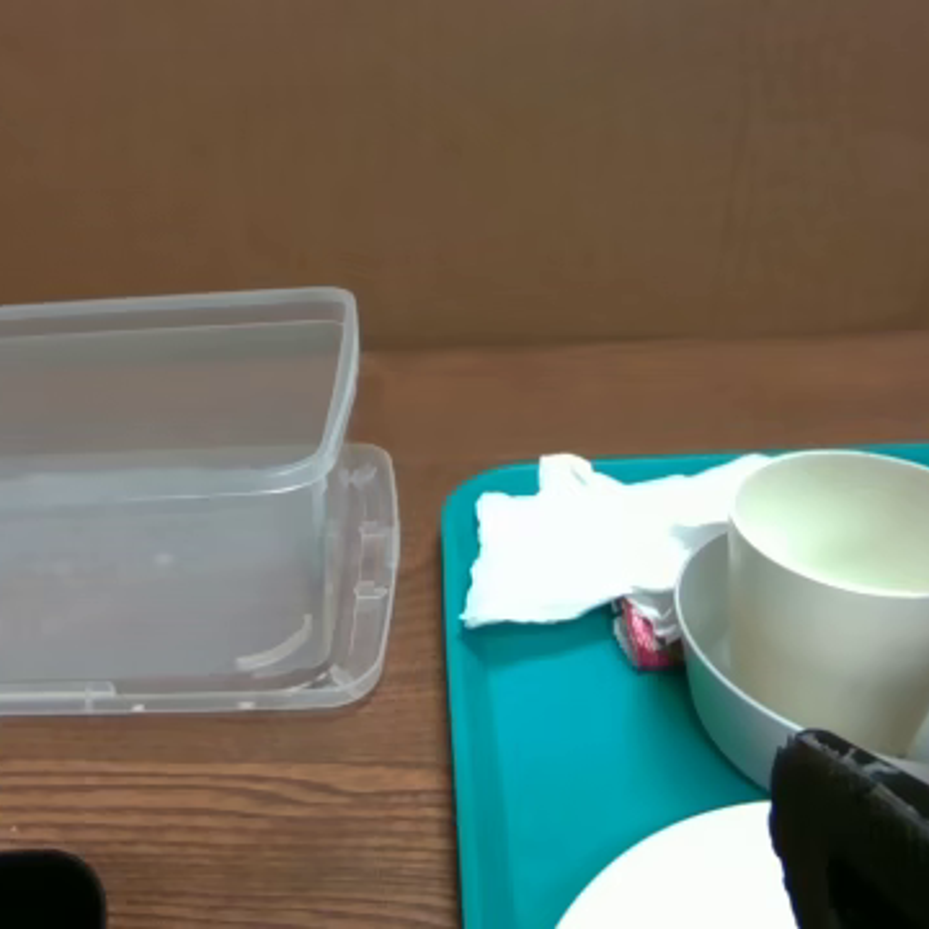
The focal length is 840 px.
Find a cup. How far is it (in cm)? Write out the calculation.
Position in the image: (870, 543)
Edge pixels: (773, 707), (913, 463)
Apparent span = √((913 − 773)² + (707 − 463)²) = 281 px
Real span ≈ 8.9 cm
Depth = focal length × real span / apparent span = 840 × 8.9 / 281 = 26.6 cm
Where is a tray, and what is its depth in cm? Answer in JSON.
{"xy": [589, 762], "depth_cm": 28.8}
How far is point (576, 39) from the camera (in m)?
0.508
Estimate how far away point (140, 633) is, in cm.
31.9
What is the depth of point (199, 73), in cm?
53.9
